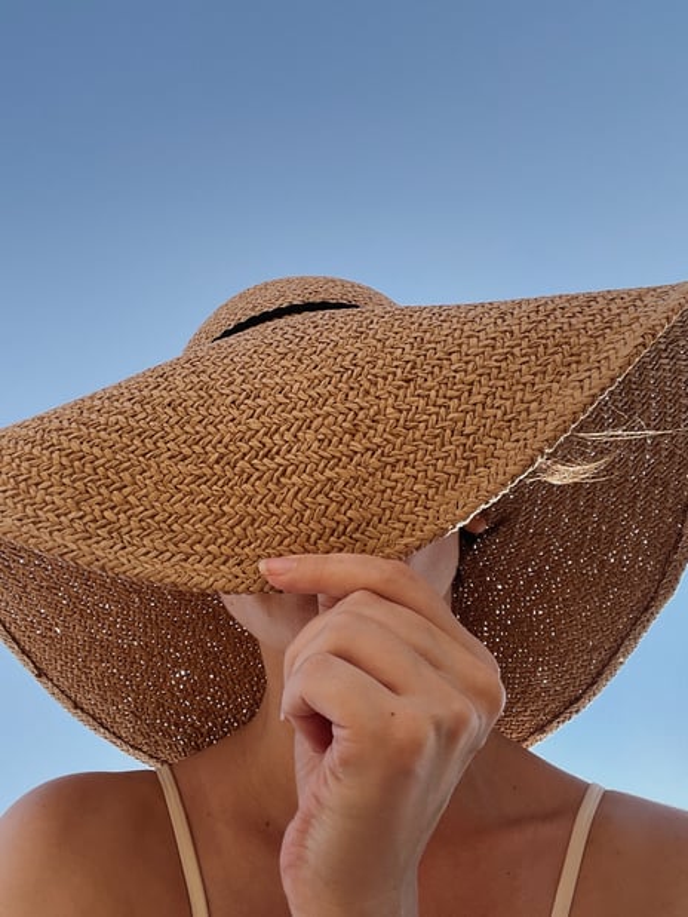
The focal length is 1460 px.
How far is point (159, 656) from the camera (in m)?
1.197
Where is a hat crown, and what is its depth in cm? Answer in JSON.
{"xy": [282, 300], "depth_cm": 100.4}
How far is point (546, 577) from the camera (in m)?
1.184
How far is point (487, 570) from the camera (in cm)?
118.2
